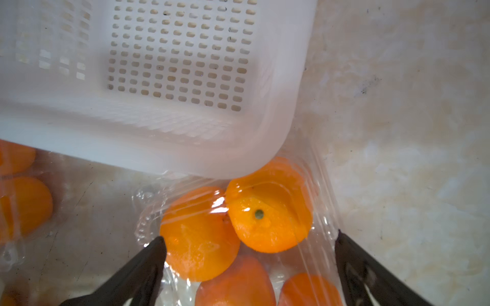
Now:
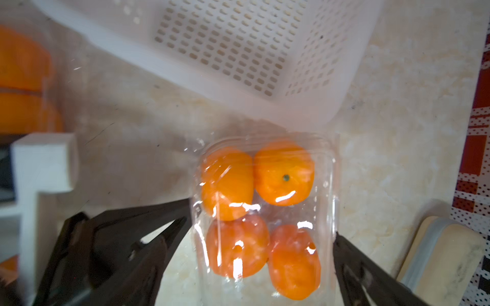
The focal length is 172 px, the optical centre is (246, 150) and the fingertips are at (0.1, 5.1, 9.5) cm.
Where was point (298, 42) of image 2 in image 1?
[261, 30]
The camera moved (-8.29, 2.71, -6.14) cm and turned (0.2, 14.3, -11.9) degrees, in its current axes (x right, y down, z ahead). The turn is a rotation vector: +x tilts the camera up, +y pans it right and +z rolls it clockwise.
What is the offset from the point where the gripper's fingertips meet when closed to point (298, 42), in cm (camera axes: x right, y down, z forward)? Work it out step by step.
Match in image 1: (261, 30)
Lens distortion: small
With the camera's turn undone = (261, 30) rotated by (-0.2, -14.3, 11.9) degrees = (242, 33)
Shift in x = 242 - 298 = -56 px
Pixels from centre = 242 - 246 = -4 px
Depth = (focal length · move right - pixels from centre · move ahead) / shift = (172 · (-8.29) - (-4) · (-6.14)) / (-56) = (-1425.88 - 24.56) / (-56) = -1450.44 / (-56) = 25.9 cm
Right of the camera ≈ 7.9 cm
Down from the camera ≈ -15.3 cm
From the fingertips = (right, down, depth) - fingertips = (7.9, -15.3, 25.9) - (0.1, 5.1, 9.5) = (7.8, -20.4, 16.4) cm
Would closing now pinch that exact spot? no
